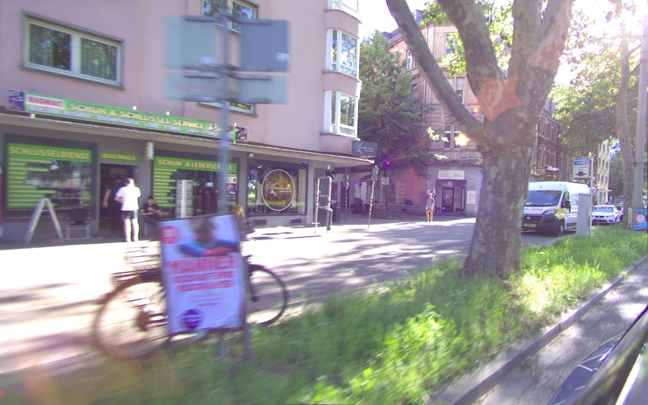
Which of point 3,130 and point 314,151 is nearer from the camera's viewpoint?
point 3,130

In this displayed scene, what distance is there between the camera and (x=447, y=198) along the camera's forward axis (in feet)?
106

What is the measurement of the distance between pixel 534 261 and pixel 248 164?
1000 centimetres

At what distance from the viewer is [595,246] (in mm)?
8410

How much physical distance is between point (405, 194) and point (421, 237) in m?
18.3

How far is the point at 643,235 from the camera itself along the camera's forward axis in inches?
480

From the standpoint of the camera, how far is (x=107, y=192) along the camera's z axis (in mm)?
9997

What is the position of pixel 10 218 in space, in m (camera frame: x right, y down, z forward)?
(-8.11, 0.51, 8.78)

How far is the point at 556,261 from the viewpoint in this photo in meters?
6.44

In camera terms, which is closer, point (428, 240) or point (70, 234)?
point (70, 234)

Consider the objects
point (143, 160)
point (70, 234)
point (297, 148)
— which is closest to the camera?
point (70, 234)

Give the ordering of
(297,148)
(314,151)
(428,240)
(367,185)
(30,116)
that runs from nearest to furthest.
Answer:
1. (30,116)
2. (428,240)
3. (314,151)
4. (297,148)
5. (367,185)

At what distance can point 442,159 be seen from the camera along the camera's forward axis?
24630 millimetres

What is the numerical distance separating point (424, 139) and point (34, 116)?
20.3m

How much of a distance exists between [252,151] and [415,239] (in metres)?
7.09

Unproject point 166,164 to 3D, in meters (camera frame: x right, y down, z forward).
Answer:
(-5.18, -1.11, 11.31)

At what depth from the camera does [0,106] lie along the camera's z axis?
856 centimetres

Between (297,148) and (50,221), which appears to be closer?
(50,221)

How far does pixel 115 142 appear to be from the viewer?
10.3 meters

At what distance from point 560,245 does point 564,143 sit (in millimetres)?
43444

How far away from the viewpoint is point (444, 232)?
1445 centimetres

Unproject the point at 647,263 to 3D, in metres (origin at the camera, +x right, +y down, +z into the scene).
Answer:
(8.15, 1.55, 8.33)

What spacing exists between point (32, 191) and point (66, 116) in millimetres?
2136
